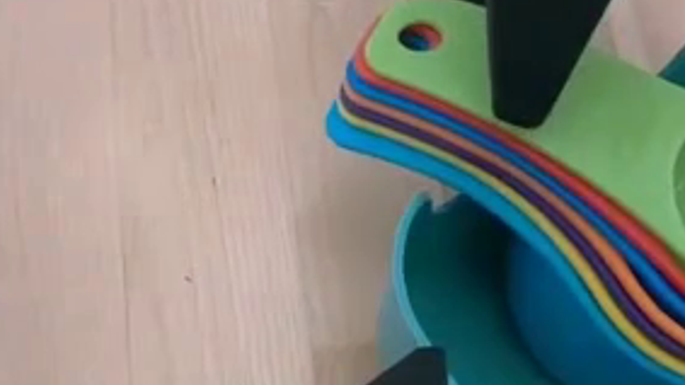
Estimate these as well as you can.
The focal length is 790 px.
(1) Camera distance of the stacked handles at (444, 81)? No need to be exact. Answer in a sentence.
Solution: It's 183 mm away.
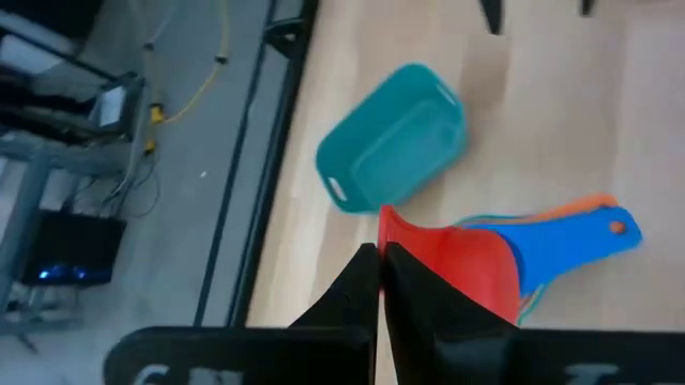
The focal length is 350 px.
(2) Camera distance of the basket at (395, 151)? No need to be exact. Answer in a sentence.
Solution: It's 401 mm away.
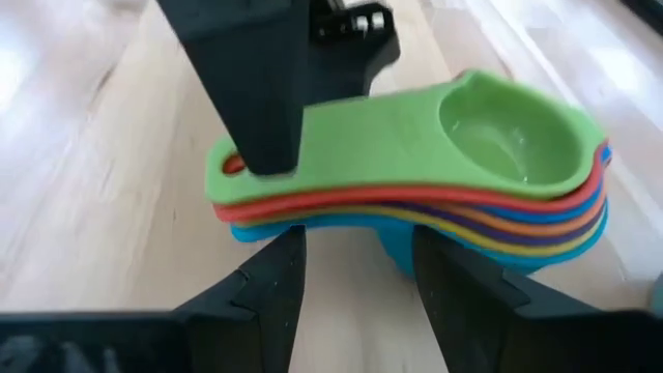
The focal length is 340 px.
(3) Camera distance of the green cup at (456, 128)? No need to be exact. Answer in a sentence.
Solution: It's 125 mm away.
